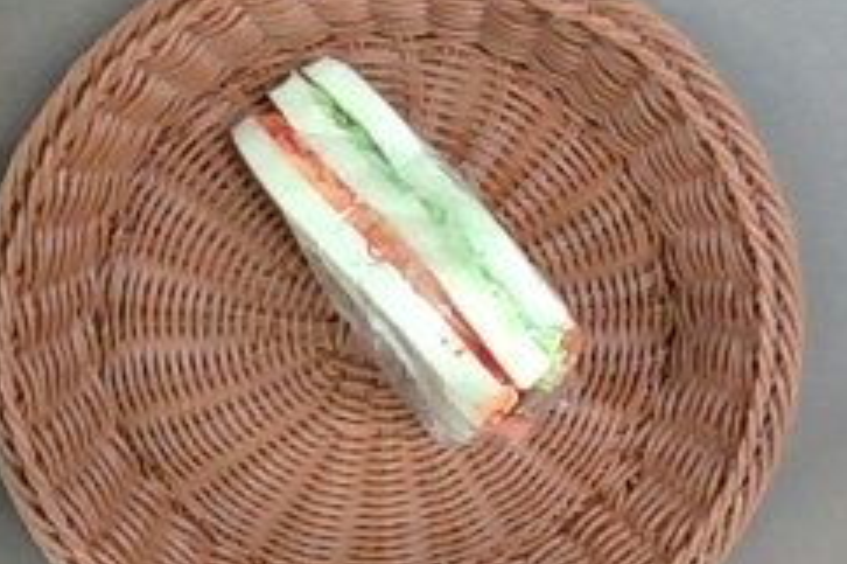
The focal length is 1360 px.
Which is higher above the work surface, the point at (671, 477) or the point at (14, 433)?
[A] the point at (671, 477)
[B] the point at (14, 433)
B
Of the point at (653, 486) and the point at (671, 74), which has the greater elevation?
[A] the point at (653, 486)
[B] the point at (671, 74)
B
